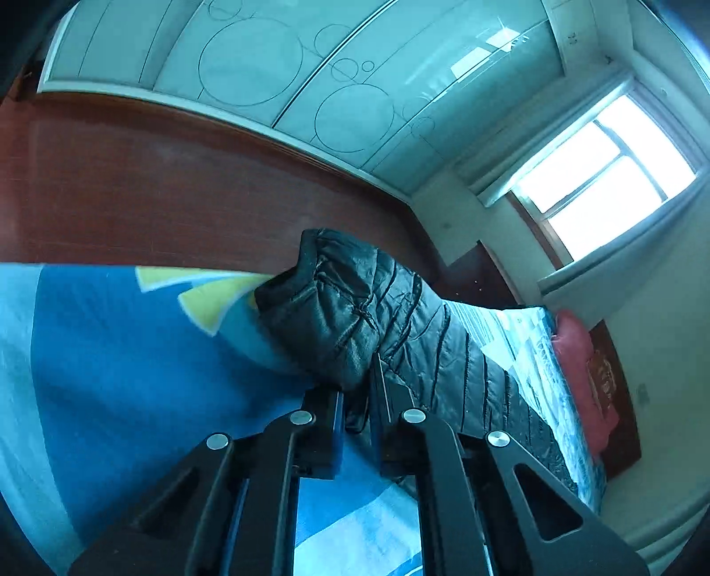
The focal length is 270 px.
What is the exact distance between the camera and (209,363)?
104 millimetres

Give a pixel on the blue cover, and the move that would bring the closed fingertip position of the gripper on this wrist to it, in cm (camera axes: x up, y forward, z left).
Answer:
[133, 355], offset (1.1, -4.9, 9.1)

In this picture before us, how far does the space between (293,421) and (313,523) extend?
0.063 m

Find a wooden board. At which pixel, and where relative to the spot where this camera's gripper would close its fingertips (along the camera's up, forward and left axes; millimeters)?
[178,177], offset (523, 719, 731)

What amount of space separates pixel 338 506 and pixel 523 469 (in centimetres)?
8.8

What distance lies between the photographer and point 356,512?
0.101 m

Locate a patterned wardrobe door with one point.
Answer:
[311, 80]

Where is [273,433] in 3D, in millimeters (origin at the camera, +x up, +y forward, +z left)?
(-38, 67, 24)

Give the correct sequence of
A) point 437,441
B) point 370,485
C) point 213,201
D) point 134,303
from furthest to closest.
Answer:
point 213,201 > point 370,485 > point 134,303 > point 437,441

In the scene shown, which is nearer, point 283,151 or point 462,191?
point 283,151

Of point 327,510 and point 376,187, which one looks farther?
point 376,187

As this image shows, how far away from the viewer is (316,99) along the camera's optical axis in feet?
3.898

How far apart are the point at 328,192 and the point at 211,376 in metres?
1.660

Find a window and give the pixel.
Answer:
[608, 173]

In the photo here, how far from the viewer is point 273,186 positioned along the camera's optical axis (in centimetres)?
125.3

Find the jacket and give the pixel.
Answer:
(355, 310)

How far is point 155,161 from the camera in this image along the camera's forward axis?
797mm

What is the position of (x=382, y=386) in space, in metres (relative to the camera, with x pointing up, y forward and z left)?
(-0.032, 0.095, -0.009)

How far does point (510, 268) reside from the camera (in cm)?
172.0

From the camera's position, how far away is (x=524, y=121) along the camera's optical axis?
146.4cm

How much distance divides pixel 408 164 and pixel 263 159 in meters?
1.116

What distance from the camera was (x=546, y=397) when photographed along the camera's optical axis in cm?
51.5
